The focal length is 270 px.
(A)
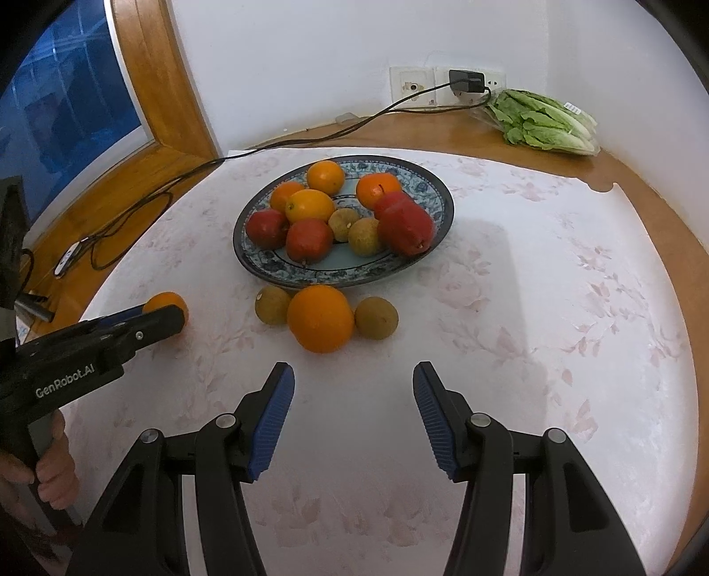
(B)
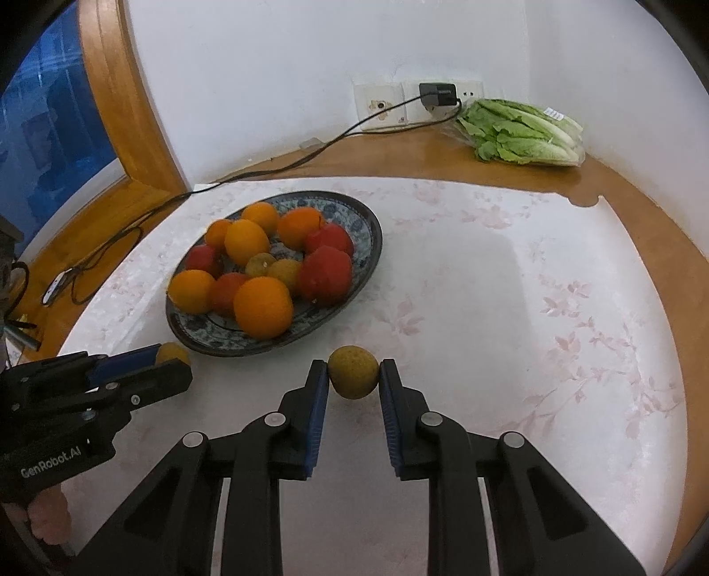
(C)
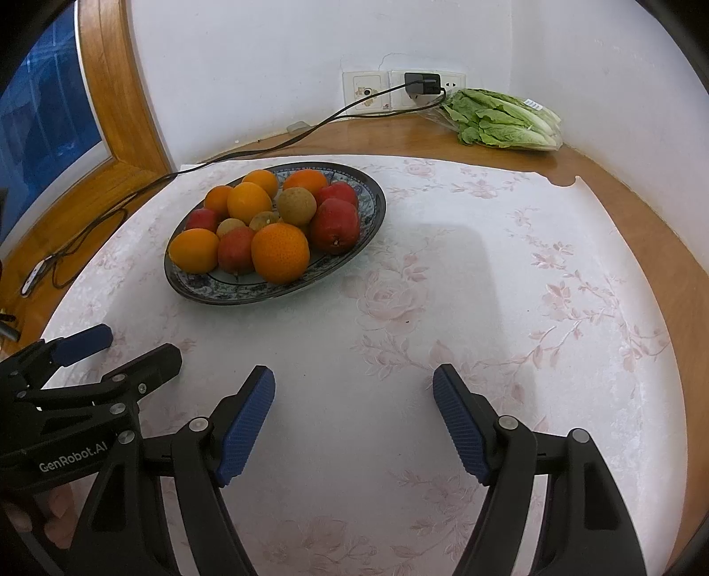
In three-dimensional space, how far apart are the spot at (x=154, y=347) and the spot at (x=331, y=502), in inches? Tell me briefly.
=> Roughly 5.7in.
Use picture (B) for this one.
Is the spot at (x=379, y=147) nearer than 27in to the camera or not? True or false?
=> True.
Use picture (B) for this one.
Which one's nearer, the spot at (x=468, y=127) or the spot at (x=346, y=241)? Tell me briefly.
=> The spot at (x=346, y=241) is nearer.
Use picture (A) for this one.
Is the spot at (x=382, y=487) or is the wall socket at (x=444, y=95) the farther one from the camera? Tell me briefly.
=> That would be the wall socket at (x=444, y=95).
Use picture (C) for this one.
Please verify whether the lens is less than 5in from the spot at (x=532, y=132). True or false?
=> False.
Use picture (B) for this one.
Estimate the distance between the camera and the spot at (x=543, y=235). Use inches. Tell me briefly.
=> The spot at (x=543, y=235) sits about 7.3in away.
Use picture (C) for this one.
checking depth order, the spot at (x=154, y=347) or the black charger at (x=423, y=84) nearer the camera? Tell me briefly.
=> Going with the spot at (x=154, y=347).
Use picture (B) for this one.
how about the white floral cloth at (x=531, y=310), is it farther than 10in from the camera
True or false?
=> False.
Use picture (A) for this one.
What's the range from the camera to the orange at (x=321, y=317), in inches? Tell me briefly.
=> Its depth is about 5.2in.
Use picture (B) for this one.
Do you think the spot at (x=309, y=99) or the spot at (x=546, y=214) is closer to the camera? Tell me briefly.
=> It's the spot at (x=546, y=214).
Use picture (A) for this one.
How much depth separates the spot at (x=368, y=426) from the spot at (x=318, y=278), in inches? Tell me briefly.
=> Close to 1.9in.
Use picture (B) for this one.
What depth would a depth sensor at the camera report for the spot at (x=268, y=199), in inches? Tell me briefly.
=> Looks like 9.8in.
